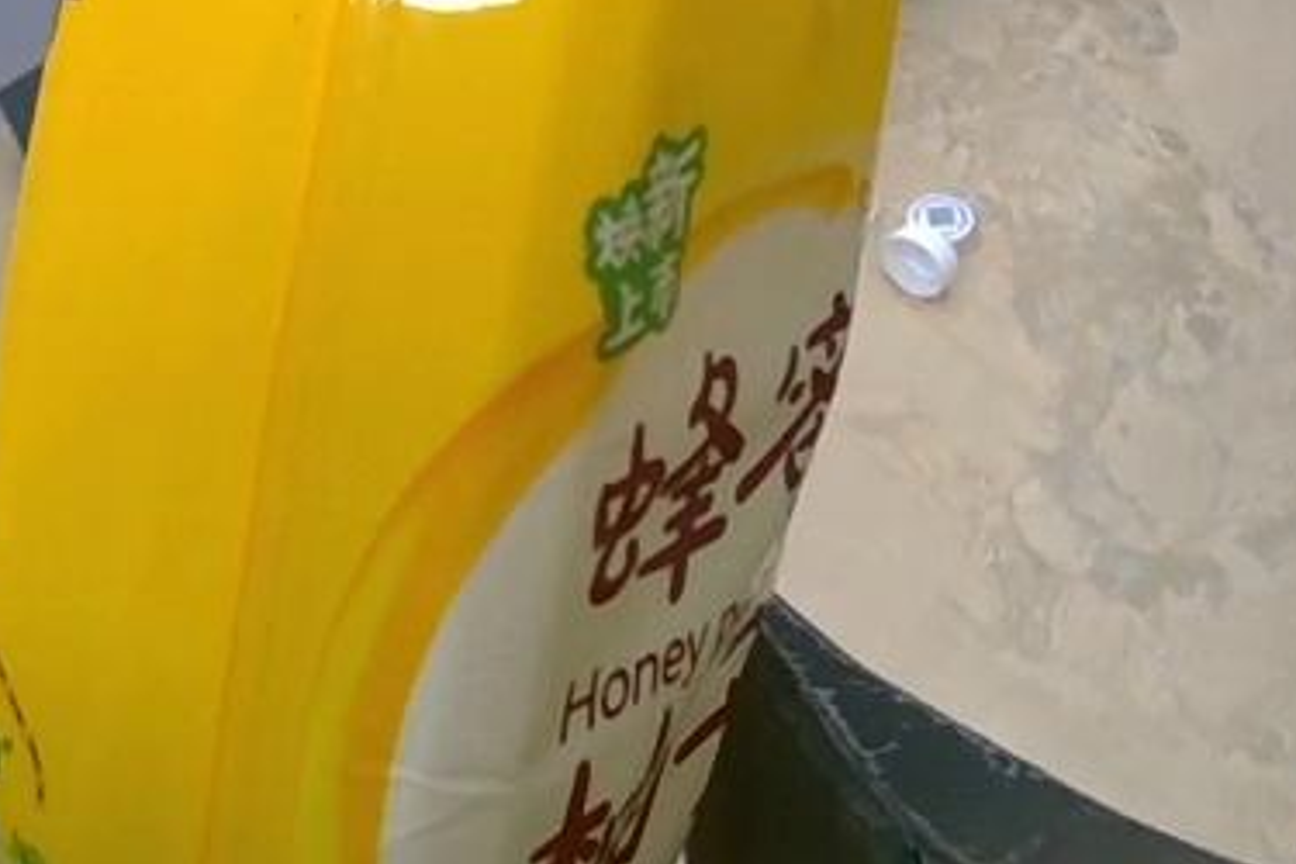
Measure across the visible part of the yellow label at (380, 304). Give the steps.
Physical span ≈ 4.9 cm
Edge pixels: (18, 241), (835, 383)
Span in the image = √((835 − 18)² + (383 − 241)²) = 829 px
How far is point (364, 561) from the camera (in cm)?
7.5
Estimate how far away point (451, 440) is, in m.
0.074
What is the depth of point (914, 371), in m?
0.629
